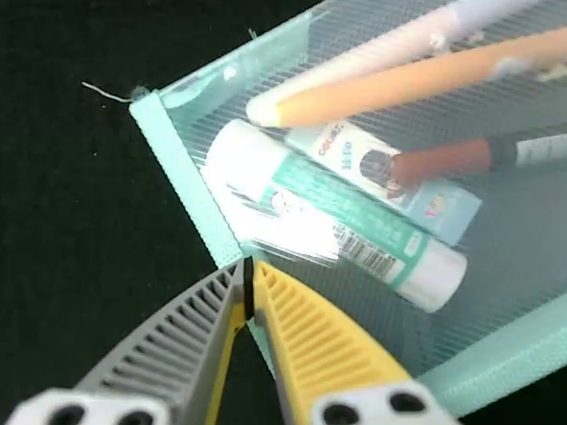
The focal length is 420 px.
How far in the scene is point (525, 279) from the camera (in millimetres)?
130

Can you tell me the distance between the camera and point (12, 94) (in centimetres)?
15.3

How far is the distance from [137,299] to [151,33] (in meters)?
0.10

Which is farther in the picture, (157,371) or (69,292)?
(69,292)

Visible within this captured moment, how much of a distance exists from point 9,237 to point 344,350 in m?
0.13

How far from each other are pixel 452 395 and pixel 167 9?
0.521 feet

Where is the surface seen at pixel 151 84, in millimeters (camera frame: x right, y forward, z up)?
(-48, 151, 47)

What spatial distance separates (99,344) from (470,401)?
11.9 centimetres

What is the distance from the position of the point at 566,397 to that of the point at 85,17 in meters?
0.21

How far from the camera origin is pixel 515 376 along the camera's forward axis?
119mm

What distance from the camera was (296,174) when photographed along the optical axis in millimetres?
137

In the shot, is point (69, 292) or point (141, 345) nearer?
point (141, 345)

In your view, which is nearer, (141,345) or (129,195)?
(141,345)

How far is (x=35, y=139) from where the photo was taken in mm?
151

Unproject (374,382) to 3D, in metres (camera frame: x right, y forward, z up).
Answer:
(0.017, 0.081, -0.032)

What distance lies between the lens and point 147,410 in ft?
0.23

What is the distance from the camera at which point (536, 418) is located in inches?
5.40

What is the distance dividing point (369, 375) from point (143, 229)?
9.4 cm

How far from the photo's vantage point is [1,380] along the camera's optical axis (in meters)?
0.14

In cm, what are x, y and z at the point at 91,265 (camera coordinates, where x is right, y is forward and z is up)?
(-6.7, 14.5, -1.9)

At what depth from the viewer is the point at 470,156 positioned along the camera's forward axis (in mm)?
136
